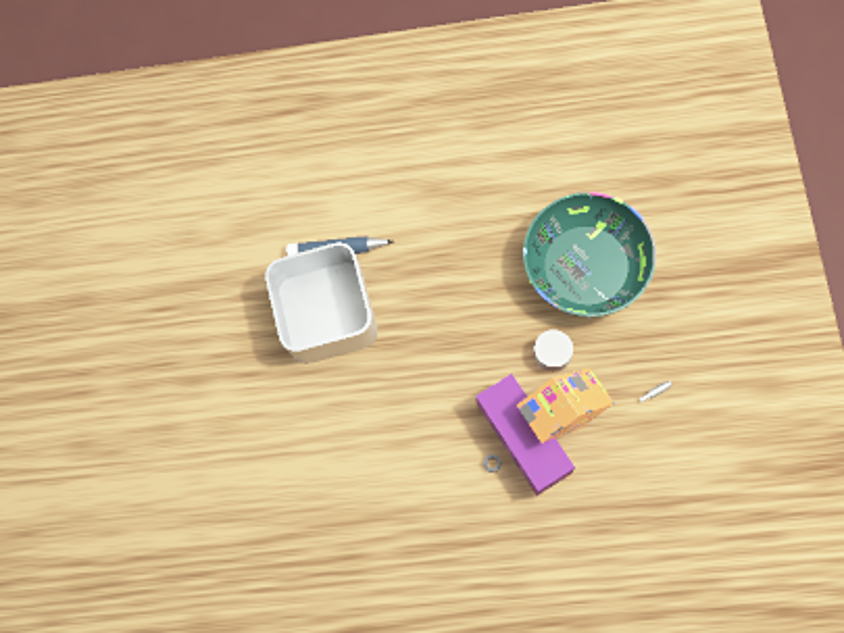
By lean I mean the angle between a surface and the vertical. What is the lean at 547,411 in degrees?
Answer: 58 deg.
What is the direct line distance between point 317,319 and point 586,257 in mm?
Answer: 290 millimetres.
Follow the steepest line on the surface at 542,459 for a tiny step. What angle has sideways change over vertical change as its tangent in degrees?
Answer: 90 deg.
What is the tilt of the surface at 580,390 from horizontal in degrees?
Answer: 57 deg.
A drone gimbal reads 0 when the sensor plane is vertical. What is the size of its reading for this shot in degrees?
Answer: 74 deg.
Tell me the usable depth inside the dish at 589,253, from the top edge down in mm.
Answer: 41 millimetres.
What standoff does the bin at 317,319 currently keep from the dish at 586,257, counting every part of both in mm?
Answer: 162 millimetres.
